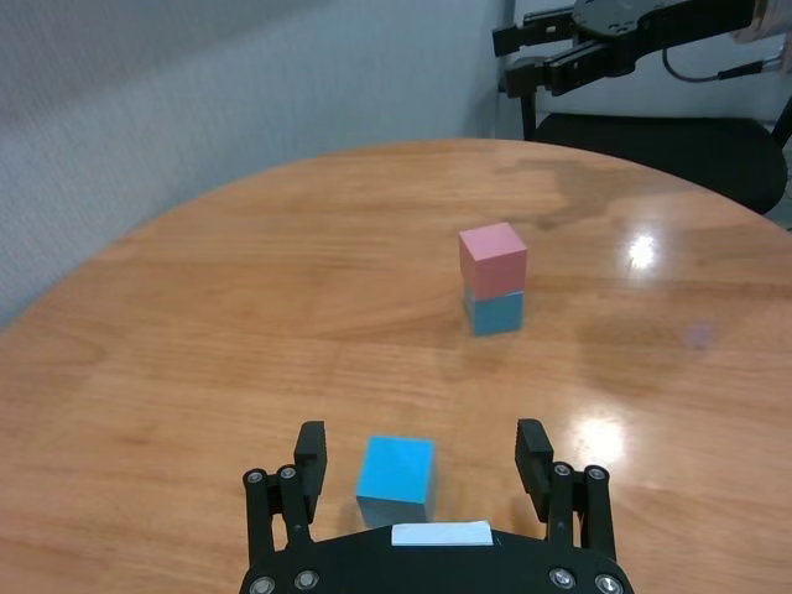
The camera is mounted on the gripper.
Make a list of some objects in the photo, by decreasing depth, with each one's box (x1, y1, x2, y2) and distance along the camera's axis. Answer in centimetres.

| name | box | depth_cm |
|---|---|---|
| black chair | [521, 97, 792, 214] | 103.8 |
| blue cube | [464, 288, 523, 337] | 29.3 |
| pink cube | [459, 223, 527, 301] | 26.5 |
| blue cube | [356, 436, 436, 528] | 20.5 |

